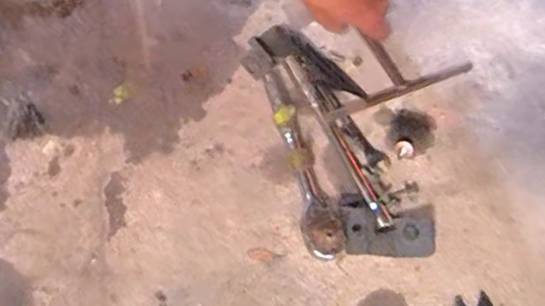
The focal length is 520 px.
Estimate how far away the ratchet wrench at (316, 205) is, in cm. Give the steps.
Edges: (276, 68), (331, 260)
Real size parallel to the image plane ≈ 19.2 cm
Apparent size = √((331 - 276)² + (260 - 68)²) = 200 px
Depth = focal length × real size / apparent size = 520 × 19.2 / 200 = 49.9 cm
